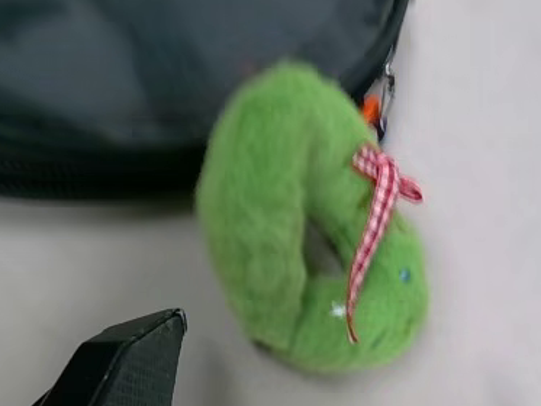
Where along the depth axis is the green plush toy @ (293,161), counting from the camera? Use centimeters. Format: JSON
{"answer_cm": 12.4}
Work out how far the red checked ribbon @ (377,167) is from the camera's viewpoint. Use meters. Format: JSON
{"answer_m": 0.140}
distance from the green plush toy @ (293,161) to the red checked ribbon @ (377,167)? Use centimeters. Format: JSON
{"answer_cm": 2.6}
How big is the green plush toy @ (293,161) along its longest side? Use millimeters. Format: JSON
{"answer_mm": 74}
